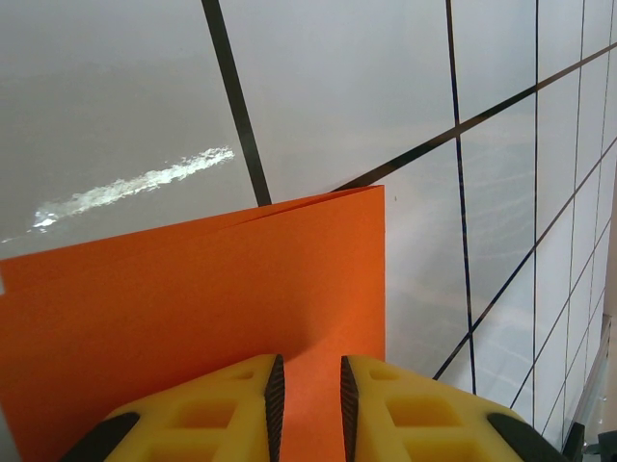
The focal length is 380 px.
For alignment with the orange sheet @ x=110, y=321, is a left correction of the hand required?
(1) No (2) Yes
(2)
